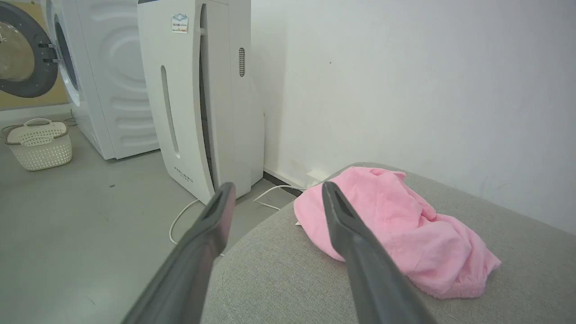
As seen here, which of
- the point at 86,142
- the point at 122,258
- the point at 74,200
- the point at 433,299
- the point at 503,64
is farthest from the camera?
the point at 86,142

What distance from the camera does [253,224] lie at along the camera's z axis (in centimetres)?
86.3

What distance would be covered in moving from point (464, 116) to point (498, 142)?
96mm

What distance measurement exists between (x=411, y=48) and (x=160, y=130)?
36.85 inches

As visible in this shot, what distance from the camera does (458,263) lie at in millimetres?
224

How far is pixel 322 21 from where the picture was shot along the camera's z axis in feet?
2.337

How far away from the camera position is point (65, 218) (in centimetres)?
79.7

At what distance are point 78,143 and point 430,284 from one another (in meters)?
1.842

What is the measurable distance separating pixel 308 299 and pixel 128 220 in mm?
848

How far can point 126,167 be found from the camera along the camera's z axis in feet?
3.785

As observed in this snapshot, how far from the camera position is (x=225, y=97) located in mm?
712

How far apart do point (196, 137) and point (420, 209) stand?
64.4 cm

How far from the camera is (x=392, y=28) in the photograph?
0.592 m

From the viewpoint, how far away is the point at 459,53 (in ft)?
1.698

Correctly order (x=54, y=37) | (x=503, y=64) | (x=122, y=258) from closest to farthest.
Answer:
(x=503, y=64) → (x=122, y=258) → (x=54, y=37)

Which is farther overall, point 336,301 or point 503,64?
point 503,64

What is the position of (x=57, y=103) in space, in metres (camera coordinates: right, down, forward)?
(-1.652, -0.379, 1.536)

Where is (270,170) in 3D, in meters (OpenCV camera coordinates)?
(-0.082, 0.077, 1.131)

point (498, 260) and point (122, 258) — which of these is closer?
point (498, 260)

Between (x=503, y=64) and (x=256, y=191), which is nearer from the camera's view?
(x=503, y=64)

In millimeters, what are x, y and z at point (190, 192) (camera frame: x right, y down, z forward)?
(-420, 161, 974)

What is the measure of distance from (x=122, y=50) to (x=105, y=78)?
0.150 meters

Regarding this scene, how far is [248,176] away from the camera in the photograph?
0.975 m
